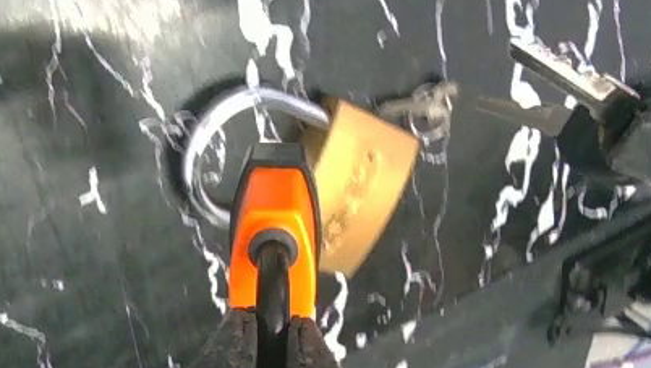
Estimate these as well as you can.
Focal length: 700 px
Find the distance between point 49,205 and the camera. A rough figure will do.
225 millimetres.
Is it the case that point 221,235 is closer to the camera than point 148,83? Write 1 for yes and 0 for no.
0
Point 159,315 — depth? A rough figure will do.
269 millimetres.
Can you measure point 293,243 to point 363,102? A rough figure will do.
149 millimetres.
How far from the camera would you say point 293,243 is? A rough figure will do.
152 millimetres.
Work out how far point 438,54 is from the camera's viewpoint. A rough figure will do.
306 millimetres.
